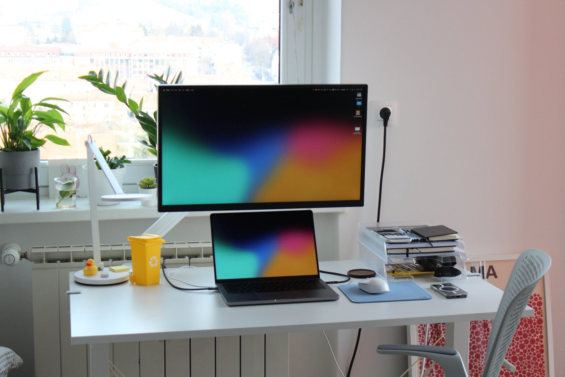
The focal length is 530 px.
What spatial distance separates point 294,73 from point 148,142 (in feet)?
2.12

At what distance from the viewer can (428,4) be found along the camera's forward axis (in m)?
1.96

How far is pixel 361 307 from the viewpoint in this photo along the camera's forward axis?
1.36 metres

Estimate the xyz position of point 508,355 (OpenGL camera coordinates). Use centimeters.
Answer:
(90, -66, -210)

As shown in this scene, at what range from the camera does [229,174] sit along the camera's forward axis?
146 centimetres

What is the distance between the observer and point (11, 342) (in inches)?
76.2

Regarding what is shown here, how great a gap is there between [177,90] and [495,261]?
1.47 m

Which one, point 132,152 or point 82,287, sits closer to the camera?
point 82,287

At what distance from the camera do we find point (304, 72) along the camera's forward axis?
2.14 metres

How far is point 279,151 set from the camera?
1482mm

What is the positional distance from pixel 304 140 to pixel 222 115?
0.80 feet

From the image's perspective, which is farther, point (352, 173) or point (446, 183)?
point (446, 183)

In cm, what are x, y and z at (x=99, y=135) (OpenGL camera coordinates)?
(-71, 20, -205)

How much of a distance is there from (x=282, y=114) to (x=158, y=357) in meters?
0.91

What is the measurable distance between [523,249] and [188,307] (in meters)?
1.50

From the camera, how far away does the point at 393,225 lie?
1.82m

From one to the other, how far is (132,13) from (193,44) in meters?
0.25

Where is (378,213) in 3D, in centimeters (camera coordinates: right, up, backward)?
(36, -9, -199)

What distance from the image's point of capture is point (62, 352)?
1770 mm

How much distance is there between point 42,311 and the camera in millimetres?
1759

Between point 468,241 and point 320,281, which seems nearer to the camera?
point 320,281
